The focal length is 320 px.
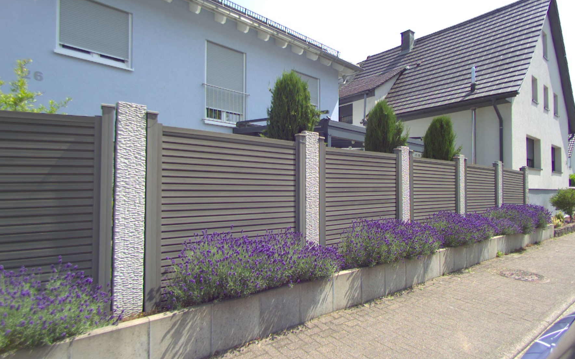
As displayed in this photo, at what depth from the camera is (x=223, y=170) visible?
3.61 metres

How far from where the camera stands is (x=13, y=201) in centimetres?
259

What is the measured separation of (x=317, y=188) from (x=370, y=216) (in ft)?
4.34

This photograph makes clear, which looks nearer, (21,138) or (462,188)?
(21,138)

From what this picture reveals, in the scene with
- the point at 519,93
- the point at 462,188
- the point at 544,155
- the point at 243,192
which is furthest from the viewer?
the point at 544,155

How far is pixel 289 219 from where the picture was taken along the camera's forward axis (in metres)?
4.14

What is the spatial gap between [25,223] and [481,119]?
1340 cm

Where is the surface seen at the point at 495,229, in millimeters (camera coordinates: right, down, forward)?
(4650, 1088, 7208)

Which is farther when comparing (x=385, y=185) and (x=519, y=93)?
(x=519, y=93)

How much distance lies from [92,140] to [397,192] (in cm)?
464

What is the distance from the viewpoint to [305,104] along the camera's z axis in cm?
457

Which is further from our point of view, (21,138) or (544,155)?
(544,155)

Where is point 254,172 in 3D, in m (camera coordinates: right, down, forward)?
(-0.40, -0.07, 3.85)

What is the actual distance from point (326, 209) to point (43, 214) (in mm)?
3186

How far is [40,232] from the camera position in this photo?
2.65 metres

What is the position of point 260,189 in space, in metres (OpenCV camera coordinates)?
(-0.33, 0.12, 3.91)

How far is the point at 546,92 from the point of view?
14.5 m

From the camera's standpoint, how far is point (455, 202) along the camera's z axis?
7069 millimetres

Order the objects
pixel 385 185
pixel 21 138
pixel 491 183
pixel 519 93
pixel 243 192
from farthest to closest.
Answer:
pixel 519 93 → pixel 491 183 → pixel 385 185 → pixel 243 192 → pixel 21 138

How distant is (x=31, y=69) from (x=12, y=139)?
144 centimetres

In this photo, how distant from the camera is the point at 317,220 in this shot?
4415mm

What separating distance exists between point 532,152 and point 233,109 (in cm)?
1236

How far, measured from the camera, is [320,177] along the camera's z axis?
449 centimetres
